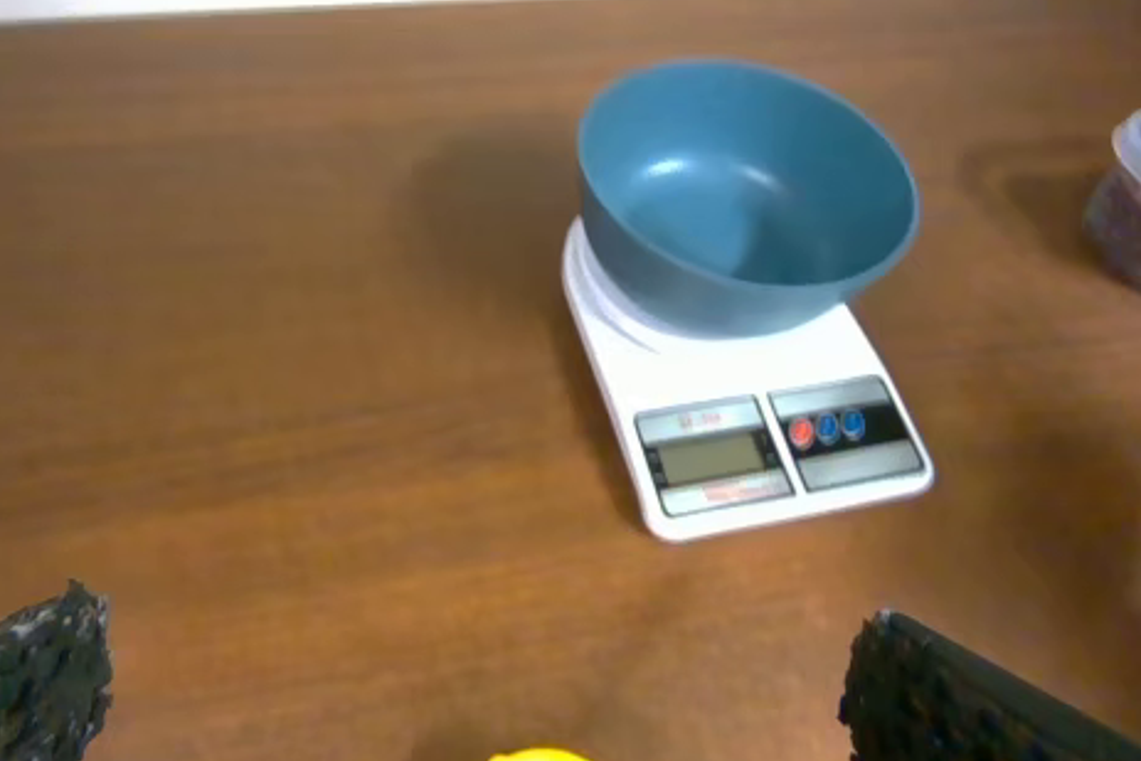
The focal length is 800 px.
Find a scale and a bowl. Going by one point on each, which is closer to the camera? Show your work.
Scale: at (767, 434), depth ≈ 39.7 cm
Bowl: at (750, 190), depth ≈ 46.3 cm
Depths: 39.7 < 46.3
Closer to the camera: scale
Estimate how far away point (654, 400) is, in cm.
40.0
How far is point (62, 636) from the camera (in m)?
0.09
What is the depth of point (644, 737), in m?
0.33
